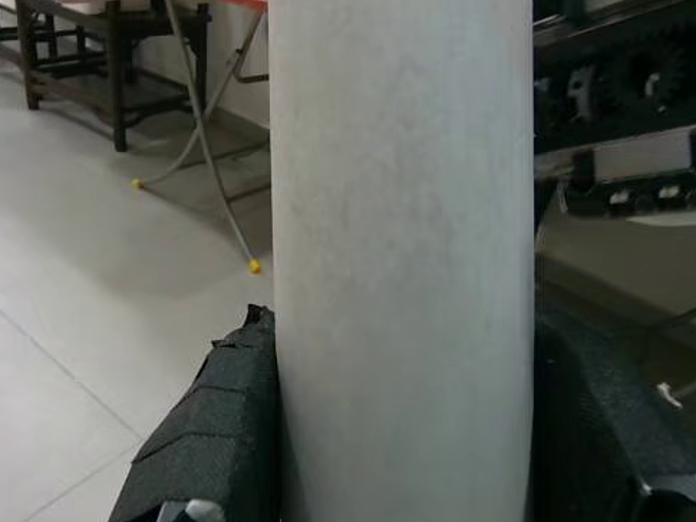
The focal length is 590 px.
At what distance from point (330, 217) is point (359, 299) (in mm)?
10

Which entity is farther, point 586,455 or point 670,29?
point 670,29

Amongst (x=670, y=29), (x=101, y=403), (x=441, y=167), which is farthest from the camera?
(x=101, y=403)

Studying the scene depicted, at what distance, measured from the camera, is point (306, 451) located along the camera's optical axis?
7.8cm

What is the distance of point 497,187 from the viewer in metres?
0.069

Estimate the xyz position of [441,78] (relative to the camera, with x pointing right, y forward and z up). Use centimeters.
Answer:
(1.0, 6.6, 2.0)

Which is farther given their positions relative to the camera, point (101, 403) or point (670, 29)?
point (101, 403)

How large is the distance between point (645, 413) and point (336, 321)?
0.037 meters

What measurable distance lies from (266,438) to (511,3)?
62 mm

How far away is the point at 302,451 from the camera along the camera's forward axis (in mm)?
78

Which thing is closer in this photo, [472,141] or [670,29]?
[472,141]

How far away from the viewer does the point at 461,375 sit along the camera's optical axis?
6.9 cm

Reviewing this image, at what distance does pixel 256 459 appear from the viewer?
7.3 centimetres

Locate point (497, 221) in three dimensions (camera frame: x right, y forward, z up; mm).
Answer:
(17, 69, 5)

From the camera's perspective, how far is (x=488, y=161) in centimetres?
6.8

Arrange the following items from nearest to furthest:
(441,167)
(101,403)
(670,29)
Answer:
(441,167) < (670,29) < (101,403)

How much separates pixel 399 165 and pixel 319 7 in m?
0.021

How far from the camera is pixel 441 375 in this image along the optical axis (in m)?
0.068

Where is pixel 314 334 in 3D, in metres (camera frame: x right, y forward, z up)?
(-0.004, 0.075, -0.009)

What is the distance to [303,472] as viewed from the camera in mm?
78

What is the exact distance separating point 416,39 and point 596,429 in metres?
0.048

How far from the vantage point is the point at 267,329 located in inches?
3.55
